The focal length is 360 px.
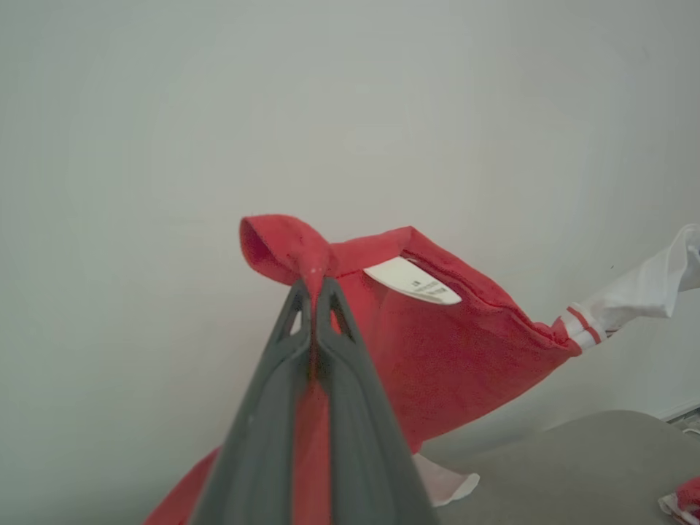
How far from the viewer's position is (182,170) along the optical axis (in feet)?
0.89

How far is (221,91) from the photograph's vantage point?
25.9cm

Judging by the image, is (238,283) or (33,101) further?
(238,283)

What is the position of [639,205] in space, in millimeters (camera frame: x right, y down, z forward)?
(390, -77, 518)

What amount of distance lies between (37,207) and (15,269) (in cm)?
5.6

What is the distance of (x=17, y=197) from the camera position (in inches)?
9.06

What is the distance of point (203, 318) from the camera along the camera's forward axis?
0.33 m

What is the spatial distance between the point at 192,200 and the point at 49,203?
0.341ft

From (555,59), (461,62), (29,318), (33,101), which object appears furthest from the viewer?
(555,59)

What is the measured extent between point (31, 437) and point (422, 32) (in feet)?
1.70

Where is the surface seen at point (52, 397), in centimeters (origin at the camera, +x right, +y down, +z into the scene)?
(-27.8, 12.8, 30.1)

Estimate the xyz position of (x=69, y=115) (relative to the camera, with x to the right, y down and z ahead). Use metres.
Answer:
(-0.198, -0.104, 0.225)

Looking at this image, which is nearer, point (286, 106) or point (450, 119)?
point (286, 106)

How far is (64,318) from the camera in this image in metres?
0.28

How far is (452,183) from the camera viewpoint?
14.94 inches

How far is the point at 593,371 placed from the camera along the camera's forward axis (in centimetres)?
72.6

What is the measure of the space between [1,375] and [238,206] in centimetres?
25.9

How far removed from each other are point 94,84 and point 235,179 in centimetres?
11.8

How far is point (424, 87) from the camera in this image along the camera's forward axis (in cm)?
32.5

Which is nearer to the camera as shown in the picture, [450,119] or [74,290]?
[74,290]

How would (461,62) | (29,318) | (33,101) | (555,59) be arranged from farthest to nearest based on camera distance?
(555,59) → (461,62) → (29,318) → (33,101)

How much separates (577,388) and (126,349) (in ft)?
2.54

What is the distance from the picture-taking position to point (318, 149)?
30.8 cm
